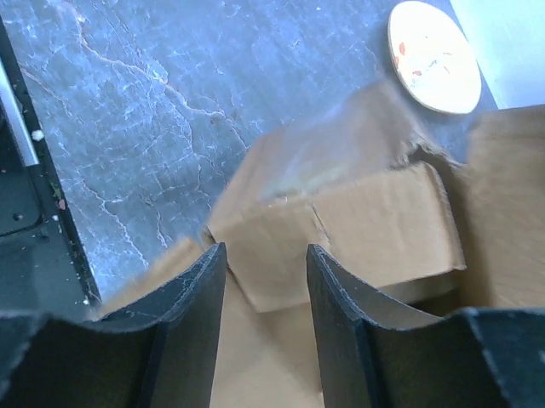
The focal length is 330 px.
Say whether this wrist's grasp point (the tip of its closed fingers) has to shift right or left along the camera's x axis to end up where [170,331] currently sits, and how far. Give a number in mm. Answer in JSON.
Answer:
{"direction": "left", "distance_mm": 18}

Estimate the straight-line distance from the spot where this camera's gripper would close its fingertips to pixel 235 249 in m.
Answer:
0.019

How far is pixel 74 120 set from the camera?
0.303m

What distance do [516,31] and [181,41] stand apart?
0.577 meters

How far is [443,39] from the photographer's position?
56.1 cm

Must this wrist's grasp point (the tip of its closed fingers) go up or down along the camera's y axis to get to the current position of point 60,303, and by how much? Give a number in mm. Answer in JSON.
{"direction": "down", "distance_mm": 59}

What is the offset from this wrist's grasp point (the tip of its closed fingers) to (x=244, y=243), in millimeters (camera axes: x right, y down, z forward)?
(-10, -2, 9)

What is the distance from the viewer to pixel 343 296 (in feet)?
0.288

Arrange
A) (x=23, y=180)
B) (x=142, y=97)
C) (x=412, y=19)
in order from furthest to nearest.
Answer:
1. (x=412, y=19)
2. (x=142, y=97)
3. (x=23, y=180)

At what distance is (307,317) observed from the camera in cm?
19.3

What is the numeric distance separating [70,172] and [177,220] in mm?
102

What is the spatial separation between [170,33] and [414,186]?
33.5cm

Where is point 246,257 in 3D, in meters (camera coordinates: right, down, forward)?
(-0.012, 0.025, 0.161)

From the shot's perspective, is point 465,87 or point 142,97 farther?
point 465,87

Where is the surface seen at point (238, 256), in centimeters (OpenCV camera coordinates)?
(-1.6, 2.5, 16.1)

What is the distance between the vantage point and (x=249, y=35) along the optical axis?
0.408 m

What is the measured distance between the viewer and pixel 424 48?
539mm

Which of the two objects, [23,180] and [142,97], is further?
[142,97]

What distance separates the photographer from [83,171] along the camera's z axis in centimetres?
29.7

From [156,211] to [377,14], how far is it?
0.463 metres

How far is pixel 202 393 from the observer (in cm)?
9.5

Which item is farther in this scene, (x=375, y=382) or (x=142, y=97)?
(x=142, y=97)

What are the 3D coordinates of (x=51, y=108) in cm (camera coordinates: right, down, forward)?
(-19.8, -8.7, 29.7)

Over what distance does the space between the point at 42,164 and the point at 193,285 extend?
26.3 cm

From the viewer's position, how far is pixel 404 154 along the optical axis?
0.142 metres

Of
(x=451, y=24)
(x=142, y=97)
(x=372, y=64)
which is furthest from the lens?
(x=451, y=24)

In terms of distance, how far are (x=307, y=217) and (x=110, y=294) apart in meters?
0.217
